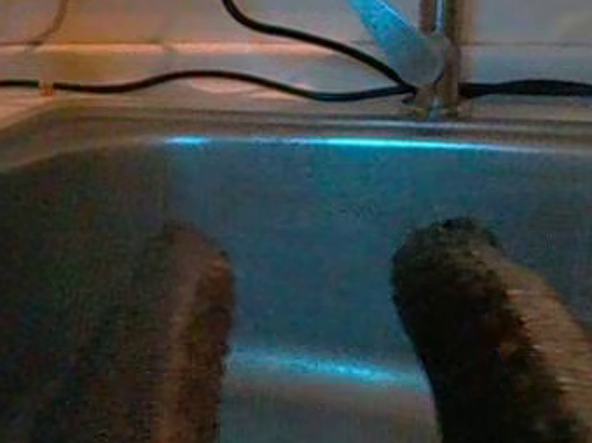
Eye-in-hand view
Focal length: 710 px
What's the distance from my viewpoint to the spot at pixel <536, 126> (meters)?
0.407 meters or so.

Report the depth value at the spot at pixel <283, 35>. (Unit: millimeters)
The camera is 469 millimeters from the spot at pixel <283, 35>.

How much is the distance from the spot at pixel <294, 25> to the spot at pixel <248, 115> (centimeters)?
Around 8.5 centimeters, point to point.

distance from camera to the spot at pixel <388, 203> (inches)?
16.4 inches.

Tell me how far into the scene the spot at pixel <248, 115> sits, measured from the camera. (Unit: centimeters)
That's 45.1 centimeters.

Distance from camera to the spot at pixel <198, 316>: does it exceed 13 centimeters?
No.

